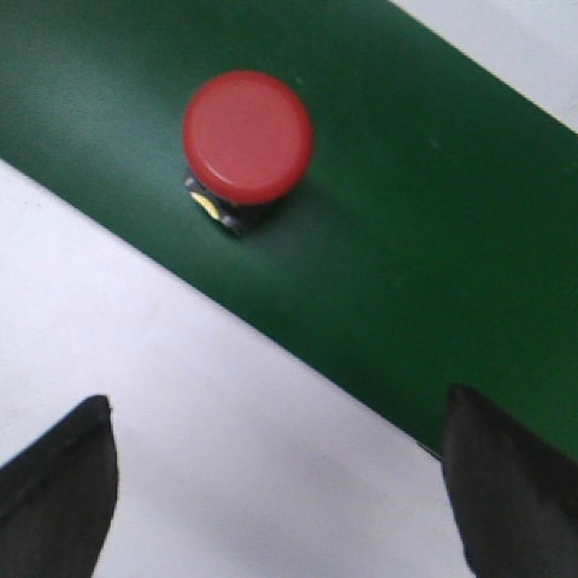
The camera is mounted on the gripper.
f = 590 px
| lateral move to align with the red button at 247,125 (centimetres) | 1.3 left |
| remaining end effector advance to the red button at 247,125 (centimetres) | 10.4 |
